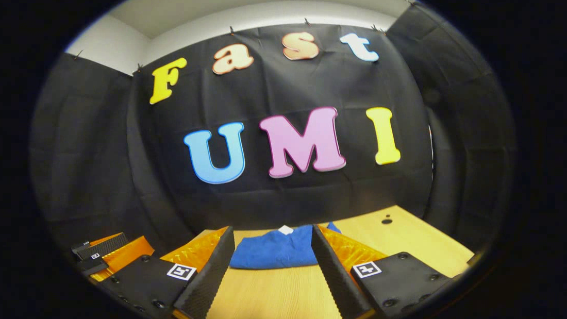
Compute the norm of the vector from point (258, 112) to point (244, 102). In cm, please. 9.6 cm.
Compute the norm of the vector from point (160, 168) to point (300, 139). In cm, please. 81.6 cm.
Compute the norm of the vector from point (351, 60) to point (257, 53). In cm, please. 54.1 cm.
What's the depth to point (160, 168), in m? 0.775 m.
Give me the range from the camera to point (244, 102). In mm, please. 753 mm.
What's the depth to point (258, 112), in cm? 74.9 cm.
